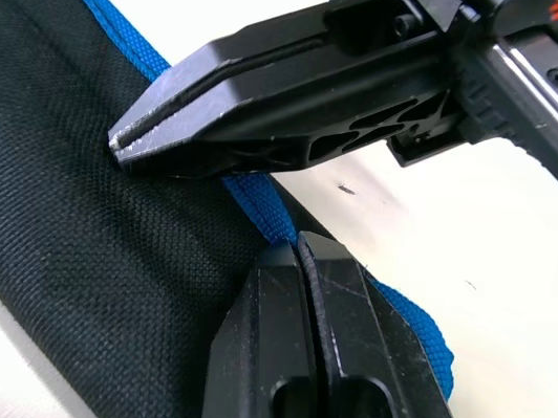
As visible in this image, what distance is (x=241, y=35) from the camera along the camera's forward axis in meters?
0.083

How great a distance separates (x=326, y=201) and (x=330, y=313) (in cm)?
9.4

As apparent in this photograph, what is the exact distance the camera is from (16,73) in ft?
0.308

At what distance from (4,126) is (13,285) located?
3.5 centimetres

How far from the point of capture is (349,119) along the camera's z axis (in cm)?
8.9

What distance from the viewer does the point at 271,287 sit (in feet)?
0.228

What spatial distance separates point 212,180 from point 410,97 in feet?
0.166

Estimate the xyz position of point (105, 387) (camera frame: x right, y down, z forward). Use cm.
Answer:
(-3.2, 3.3, 7.5)

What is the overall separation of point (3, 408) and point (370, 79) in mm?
100

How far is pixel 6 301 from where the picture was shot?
81mm

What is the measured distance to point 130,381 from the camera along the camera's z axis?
74 mm

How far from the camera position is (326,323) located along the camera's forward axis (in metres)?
0.063

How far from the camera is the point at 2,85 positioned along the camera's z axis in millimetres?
91

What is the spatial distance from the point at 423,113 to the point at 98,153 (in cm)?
7.9

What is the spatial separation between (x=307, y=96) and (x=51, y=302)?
2.56 inches

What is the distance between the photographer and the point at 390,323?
0.067 meters

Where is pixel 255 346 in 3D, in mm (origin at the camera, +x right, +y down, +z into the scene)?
(-3, 20, 60)

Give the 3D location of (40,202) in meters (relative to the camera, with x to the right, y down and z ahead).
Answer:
(-0.049, -0.001, 0.082)
